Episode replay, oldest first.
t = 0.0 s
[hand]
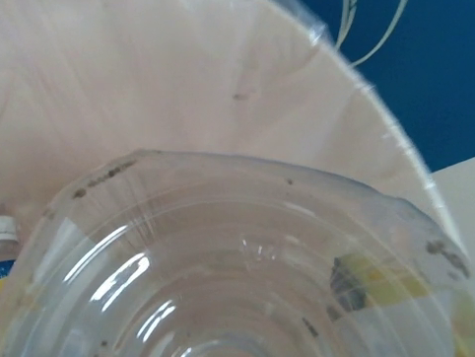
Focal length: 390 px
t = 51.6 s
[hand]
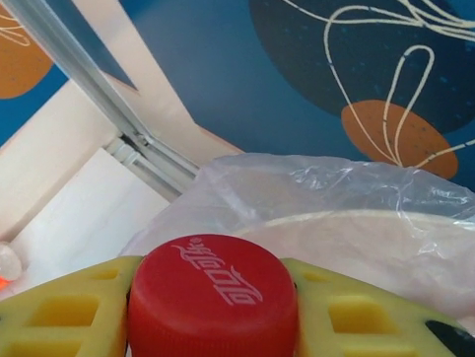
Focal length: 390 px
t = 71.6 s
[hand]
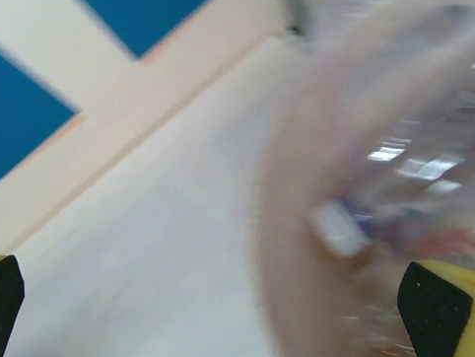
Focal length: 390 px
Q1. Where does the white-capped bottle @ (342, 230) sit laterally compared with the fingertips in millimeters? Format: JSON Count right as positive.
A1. {"right_mm": 74}

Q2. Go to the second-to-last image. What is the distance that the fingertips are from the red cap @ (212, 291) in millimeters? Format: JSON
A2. {"value_mm": 25}

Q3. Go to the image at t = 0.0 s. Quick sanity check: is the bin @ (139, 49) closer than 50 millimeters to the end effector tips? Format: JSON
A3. {"value": false}

